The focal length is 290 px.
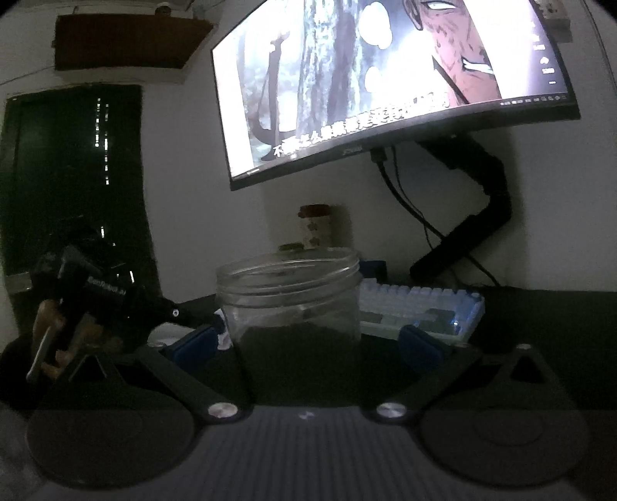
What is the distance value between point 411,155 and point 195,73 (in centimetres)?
123.0

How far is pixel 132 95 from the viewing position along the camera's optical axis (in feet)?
3.777

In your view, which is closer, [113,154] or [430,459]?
[430,459]

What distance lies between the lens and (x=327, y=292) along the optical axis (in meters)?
0.150

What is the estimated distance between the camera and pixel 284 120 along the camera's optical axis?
42.9 centimetres

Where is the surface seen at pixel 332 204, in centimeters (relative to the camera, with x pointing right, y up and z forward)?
(6.5, 14.1, 74.1)

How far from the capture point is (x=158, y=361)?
0.268ft

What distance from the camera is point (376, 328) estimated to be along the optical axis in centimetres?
37.0

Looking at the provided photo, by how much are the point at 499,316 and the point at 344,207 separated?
0.461 meters

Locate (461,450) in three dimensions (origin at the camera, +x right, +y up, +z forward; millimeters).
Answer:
(29, -36, 40)

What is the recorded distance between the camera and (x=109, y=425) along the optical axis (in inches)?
1.72

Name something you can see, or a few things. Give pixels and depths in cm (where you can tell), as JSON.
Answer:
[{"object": "lit curved monitor", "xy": [386, 77], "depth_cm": 29.6}, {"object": "clear plastic jar", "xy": [289, 293]}]

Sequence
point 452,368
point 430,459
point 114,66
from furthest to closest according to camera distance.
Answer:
point 114,66, point 452,368, point 430,459

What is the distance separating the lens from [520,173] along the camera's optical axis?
399 mm

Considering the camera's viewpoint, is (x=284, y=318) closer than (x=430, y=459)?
No

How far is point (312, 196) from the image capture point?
784 mm

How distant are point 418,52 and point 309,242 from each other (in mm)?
517

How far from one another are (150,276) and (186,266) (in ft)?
0.688
